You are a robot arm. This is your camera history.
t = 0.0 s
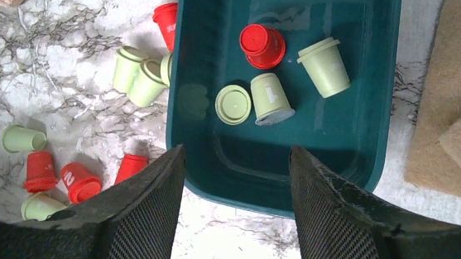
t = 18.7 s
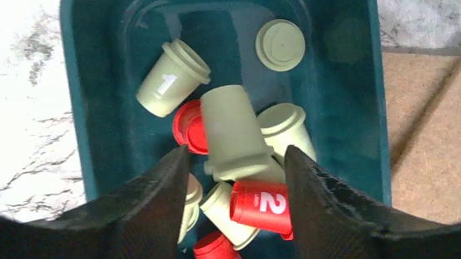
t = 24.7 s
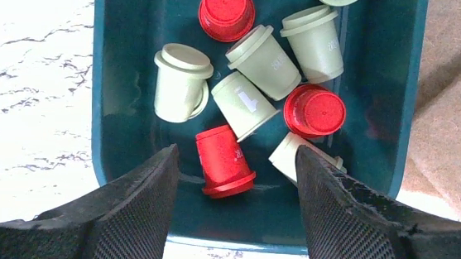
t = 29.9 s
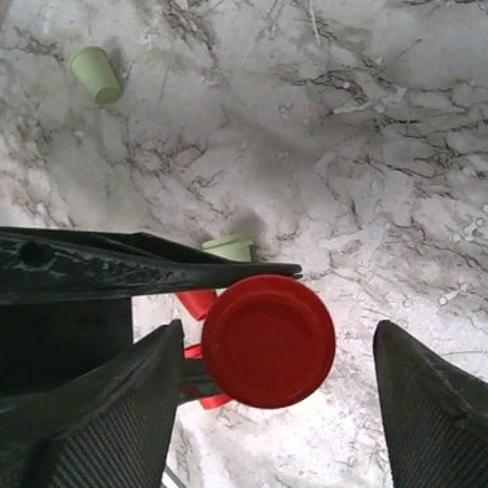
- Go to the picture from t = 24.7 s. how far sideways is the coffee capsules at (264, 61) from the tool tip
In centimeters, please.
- 1.9 centimetres right
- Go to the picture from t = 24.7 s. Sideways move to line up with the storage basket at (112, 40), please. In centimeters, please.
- 6.4 centimetres left
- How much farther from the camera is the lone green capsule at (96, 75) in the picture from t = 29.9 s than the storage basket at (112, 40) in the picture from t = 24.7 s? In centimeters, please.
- 23.5 centimetres
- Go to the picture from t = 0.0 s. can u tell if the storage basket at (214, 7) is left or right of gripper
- Left
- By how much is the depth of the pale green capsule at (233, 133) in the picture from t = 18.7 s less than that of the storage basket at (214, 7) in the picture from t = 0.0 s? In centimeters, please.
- 15.4 centimetres
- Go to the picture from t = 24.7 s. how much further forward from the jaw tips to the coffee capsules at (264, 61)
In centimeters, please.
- 7.2 centimetres
